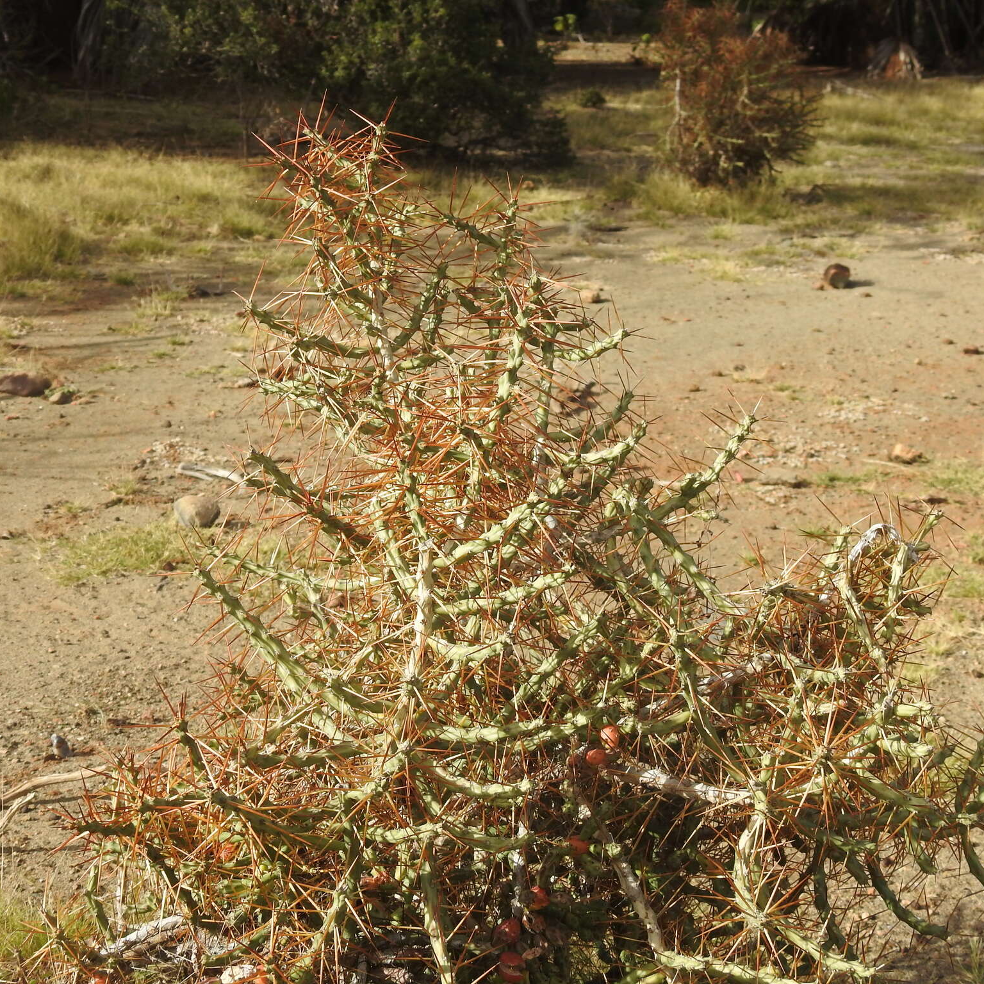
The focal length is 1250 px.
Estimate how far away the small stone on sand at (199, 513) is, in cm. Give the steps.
Edge pixels: (173, 511), (220, 511)
Physical span: about 18.0 cm
Span in the image = 220 - 173 = 47 px
Distance from the camera = focal length * physical span / span in the image = 1250 * 18.0 / 47 = 478.7 cm
